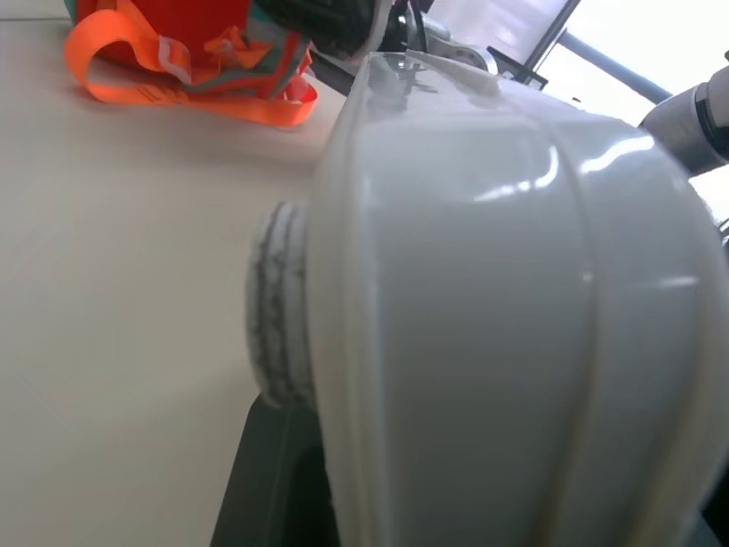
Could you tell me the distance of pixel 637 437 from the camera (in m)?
0.06

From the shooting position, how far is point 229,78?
1.093ft

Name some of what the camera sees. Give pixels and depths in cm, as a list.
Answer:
- box (501, 296): 5.3 cm
- orange straps (178, 57): 30.8 cm

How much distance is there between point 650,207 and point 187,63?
0.33m

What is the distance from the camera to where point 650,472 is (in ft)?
0.19

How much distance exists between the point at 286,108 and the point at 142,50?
112 mm

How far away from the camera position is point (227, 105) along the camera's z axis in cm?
33.6

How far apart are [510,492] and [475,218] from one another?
1.39 inches

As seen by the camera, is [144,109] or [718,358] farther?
[144,109]

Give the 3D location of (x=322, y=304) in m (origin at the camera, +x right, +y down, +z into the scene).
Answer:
(-0.005, 0.004, 0.054)

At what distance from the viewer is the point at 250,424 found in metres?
0.07

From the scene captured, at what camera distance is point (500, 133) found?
0.07 metres

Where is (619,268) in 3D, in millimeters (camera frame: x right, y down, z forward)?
(33, -1, 58)

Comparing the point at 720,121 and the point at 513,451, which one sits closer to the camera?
the point at 513,451

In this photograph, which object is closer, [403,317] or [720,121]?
[403,317]

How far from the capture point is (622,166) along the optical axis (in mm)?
65

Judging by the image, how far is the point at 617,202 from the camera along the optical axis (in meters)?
0.06

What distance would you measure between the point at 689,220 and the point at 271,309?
58 mm
